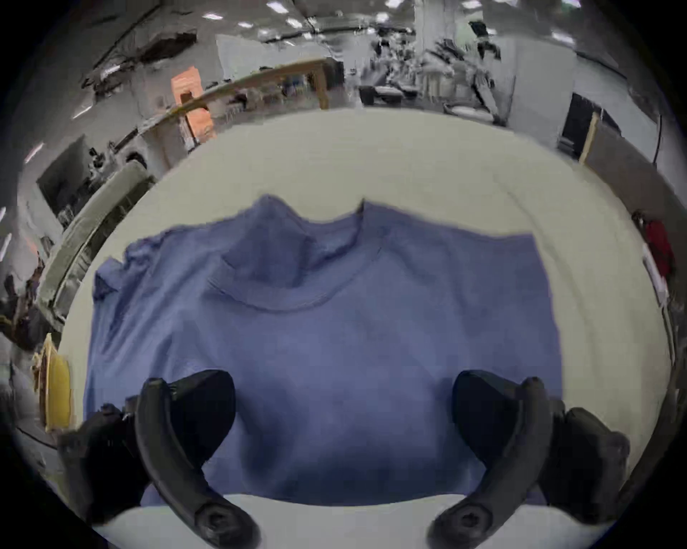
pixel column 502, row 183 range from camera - 8.7 in.
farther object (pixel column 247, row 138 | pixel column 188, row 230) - Pixel column 247, row 138.
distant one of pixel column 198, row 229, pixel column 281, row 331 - Pixel column 198, row 229.
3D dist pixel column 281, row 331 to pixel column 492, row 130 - 34.0 in.
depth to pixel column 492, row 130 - 18.4 in.
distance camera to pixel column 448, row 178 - 8.9 in.
